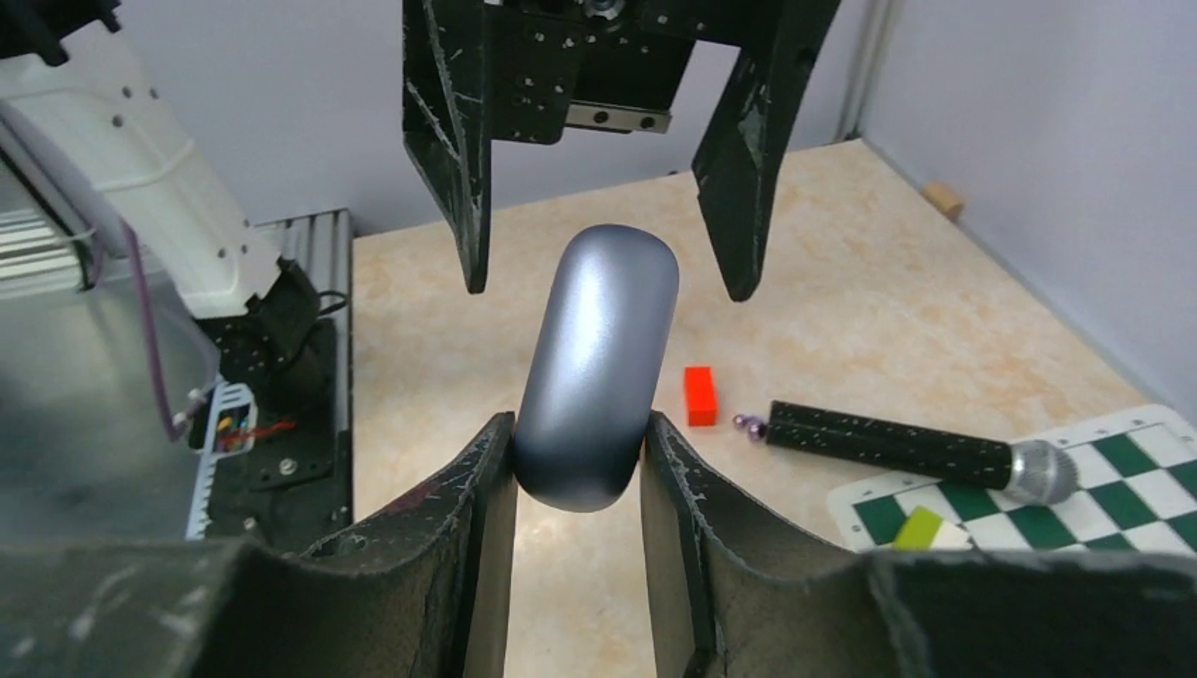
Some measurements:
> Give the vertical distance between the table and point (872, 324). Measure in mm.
0mm
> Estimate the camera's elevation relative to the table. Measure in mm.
461mm
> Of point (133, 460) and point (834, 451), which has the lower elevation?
point (133, 460)
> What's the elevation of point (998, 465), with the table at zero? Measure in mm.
40mm
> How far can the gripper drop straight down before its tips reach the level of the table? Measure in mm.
337mm
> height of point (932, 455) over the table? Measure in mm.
35mm
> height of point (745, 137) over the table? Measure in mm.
350mm
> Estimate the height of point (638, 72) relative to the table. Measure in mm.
356mm
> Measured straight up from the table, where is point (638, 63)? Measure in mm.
360mm
